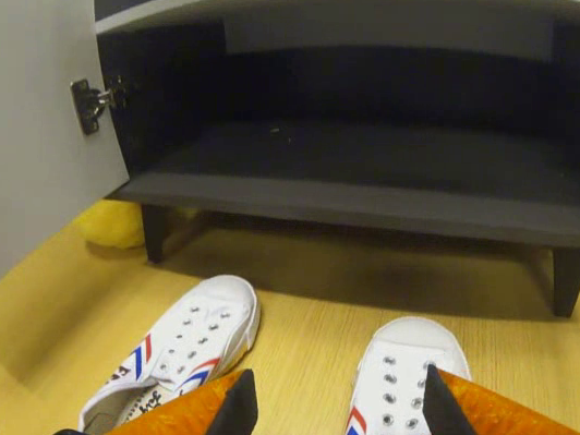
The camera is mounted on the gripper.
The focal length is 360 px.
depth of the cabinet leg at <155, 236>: 39.1 centimeters.
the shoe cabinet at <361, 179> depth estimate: 29.1 centimeters.
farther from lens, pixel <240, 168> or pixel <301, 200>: Pixel <240, 168>.
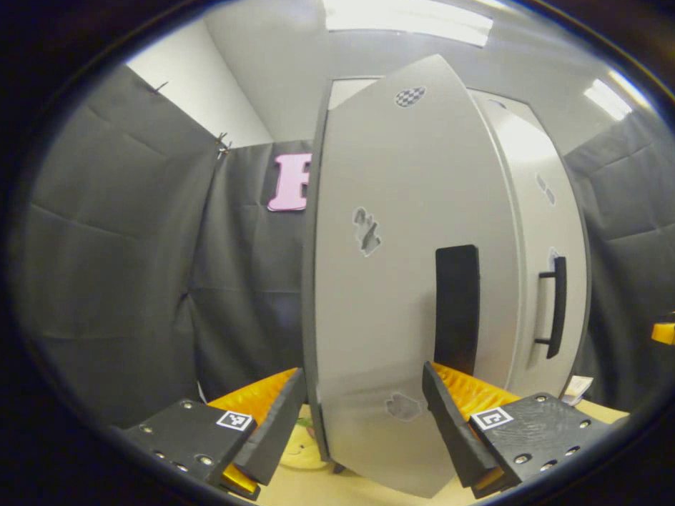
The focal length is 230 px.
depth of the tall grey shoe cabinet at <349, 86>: 43.9 centimeters.
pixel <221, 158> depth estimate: 118.2 centimeters.
